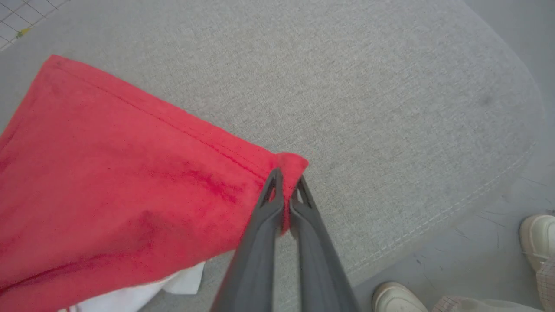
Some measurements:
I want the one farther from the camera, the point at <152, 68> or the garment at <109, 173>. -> The point at <152, 68>
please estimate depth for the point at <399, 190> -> ~6.2 inches
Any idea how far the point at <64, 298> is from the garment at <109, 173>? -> ~3.8 inches
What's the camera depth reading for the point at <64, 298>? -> ~5.8 inches
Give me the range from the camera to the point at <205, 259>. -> ~5.9 inches
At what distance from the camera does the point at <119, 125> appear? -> ~7.2 inches
